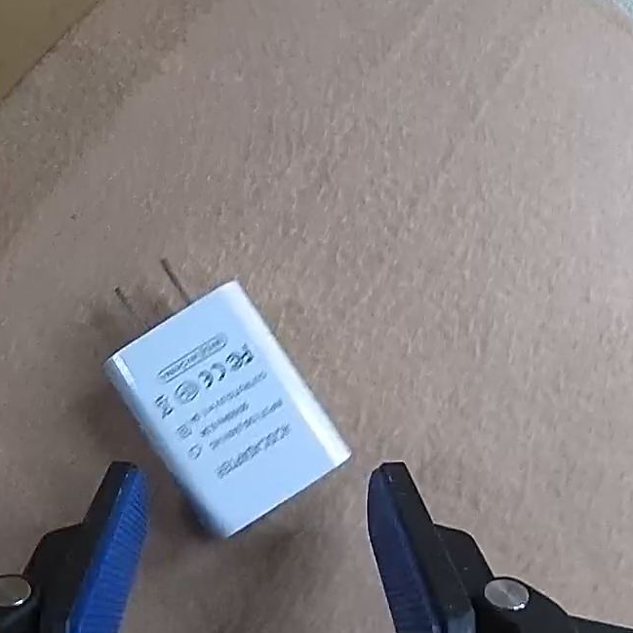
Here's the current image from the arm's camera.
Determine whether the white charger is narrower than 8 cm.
yes

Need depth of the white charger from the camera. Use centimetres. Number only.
12.3

